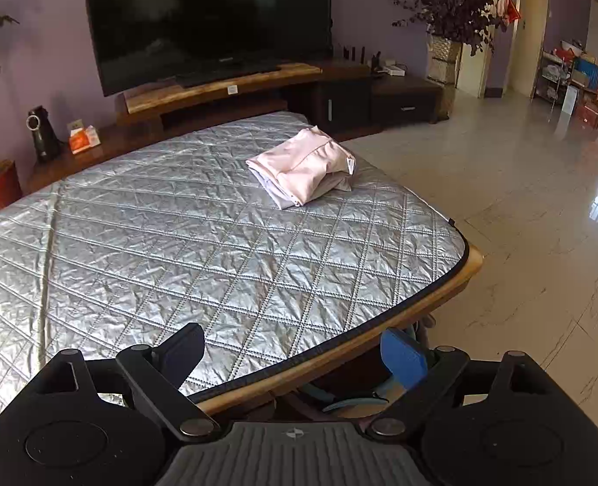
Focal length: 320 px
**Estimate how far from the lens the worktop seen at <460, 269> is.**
41.9 cm

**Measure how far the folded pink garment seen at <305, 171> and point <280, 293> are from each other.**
20.6 cm

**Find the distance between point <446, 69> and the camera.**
168.6 cm

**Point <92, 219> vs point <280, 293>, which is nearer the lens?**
point <280, 293>

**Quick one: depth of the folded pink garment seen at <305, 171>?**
50.0 cm

